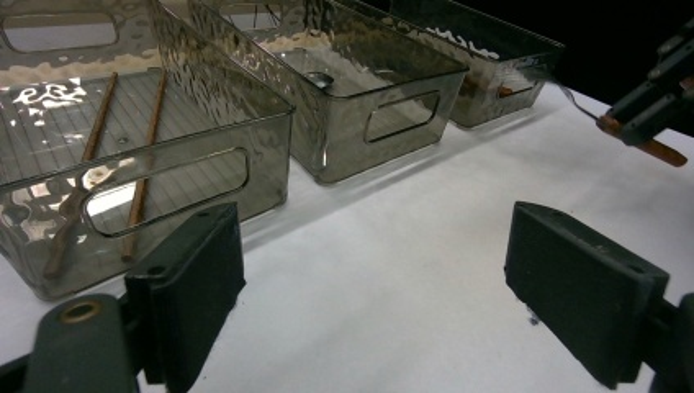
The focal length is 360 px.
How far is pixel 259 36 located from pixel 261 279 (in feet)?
1.170

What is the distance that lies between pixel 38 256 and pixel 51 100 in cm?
22.7

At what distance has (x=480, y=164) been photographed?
13.28 inches

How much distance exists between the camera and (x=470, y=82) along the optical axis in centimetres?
35.9

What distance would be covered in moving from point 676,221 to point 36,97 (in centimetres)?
58.0

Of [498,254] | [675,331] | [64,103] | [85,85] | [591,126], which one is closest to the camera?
[675,331]

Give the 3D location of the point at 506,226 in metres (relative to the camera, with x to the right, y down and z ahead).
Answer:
(0.125, 0.024, 0.275)

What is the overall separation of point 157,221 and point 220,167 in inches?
3.66

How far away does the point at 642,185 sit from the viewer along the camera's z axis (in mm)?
350

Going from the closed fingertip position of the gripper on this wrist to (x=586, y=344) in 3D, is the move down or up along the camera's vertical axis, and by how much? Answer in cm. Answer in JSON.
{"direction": "down", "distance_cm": 2.3}

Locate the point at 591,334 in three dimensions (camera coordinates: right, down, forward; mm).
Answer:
(49, 28, 70)

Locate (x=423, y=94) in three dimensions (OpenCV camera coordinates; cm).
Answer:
(6.2, -8.1, 28.3)

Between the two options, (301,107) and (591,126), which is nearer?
(301,107)

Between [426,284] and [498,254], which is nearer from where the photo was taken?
[426,284]

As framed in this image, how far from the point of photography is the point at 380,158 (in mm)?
301

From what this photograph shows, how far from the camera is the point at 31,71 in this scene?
0.326 metres

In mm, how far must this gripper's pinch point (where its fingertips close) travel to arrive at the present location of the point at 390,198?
168

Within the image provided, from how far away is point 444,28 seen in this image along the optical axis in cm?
52.4

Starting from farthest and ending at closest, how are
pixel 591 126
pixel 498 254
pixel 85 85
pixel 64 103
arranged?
pixel 591 126
pixel 85 85
pixel 64 103
pixel 498 254

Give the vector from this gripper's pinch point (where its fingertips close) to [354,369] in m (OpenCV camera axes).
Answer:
(-0.006, 0.079, 0.063)

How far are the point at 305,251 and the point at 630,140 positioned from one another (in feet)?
0.861

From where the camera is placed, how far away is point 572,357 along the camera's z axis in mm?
198

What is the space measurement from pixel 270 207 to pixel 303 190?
3.5cm

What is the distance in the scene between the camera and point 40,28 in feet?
1.045

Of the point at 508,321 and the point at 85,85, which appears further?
the point at 85,85

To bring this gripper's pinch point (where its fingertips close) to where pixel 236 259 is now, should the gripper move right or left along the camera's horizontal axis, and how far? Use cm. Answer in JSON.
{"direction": "left", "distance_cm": 3.9}

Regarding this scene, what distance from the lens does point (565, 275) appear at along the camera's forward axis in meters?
0.076
